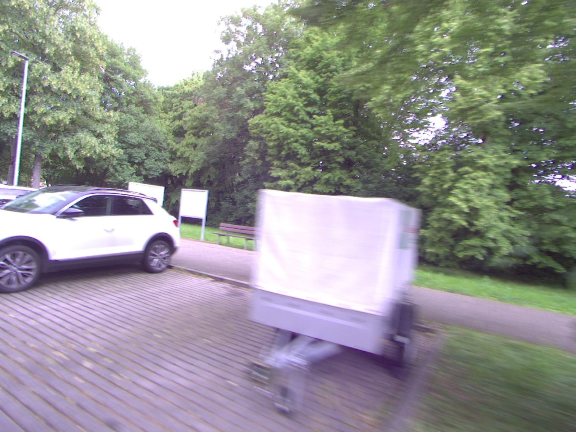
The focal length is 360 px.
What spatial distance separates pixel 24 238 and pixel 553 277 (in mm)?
17221

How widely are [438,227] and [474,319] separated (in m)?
7.02

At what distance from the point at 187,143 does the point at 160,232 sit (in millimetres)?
25381

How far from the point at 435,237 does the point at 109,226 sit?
10.4m

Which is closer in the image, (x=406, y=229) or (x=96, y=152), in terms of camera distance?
(x=406, y=229)

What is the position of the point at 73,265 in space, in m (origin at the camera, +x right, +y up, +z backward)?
(-3.37, -0.75, -5.44)

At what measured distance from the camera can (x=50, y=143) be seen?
2190 cm

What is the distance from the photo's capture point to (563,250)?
12703mm

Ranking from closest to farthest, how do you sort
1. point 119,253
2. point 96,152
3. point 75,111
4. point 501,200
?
point 119,253
point 501,200
point 75,111
point 96,152

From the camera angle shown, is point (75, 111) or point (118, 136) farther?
point (118, 136)

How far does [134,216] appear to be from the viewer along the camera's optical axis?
6.53 m

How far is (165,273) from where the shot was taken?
726 centimetres

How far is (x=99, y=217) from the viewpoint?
5.91 m

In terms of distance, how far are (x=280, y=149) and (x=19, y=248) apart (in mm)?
15707

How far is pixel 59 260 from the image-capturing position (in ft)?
17.3

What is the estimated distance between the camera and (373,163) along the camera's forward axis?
1986cm

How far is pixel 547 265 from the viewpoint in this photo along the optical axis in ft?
41.0

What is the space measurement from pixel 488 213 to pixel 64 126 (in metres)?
24.8

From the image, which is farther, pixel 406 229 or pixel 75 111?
pixel 75 111

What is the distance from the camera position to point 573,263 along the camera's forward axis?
44.6 feet

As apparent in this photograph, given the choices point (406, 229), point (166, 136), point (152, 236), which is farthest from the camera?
point (166, 136)

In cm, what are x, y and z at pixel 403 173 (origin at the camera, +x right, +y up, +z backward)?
(710, 252, -2233)

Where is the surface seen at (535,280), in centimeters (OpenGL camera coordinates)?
(981, -246, -1447)
